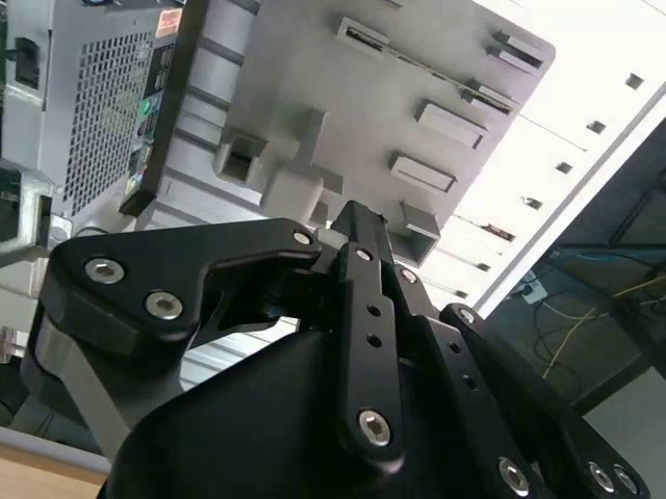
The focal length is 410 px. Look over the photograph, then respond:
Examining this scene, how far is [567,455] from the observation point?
0.278ft

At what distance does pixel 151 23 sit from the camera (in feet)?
0.826

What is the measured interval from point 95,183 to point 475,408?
0.277m

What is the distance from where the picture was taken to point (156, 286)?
77 mm

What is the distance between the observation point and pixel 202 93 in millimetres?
339

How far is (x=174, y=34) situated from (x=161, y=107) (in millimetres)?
58

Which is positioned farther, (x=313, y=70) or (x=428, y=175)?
(x=428, y=175)

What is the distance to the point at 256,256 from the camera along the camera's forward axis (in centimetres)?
10.2

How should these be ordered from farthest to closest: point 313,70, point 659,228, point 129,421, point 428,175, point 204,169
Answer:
point 659,228 > point 204,169 > point 428,175 > point 313,70 > point 129,421

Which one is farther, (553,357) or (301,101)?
(553,357)

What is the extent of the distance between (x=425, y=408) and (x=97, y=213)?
0.937ft

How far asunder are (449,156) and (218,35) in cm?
20.9

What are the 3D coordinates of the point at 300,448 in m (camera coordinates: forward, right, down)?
(0.064, -0.005, 0.032)

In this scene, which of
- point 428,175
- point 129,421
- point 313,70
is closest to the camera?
point 129,421

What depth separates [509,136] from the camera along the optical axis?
34.8cm

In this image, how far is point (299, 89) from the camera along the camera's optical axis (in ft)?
1.073

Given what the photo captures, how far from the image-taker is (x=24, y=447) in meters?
0.805

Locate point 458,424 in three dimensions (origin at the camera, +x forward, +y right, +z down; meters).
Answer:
(0.075, 0.023, 0.033)

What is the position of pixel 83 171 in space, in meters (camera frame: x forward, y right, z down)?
(0.247, -0.150, -0.046)

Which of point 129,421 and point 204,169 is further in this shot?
point 204,169

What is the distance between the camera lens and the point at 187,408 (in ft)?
0.204

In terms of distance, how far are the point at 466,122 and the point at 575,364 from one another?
1.589 m

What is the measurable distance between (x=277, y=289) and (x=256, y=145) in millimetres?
256
